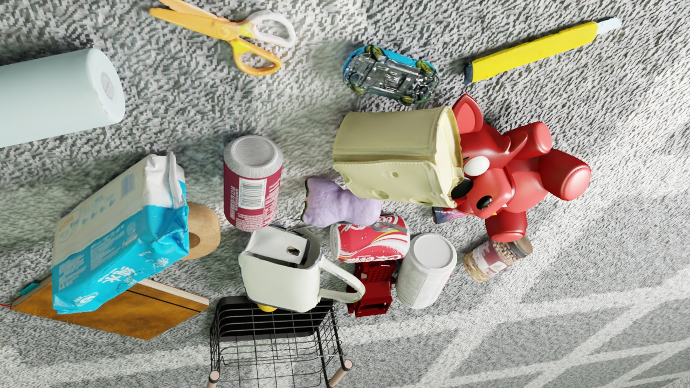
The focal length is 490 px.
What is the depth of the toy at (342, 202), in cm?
61.6
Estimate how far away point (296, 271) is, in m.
0.671
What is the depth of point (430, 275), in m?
0.776
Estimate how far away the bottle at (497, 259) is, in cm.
83.7
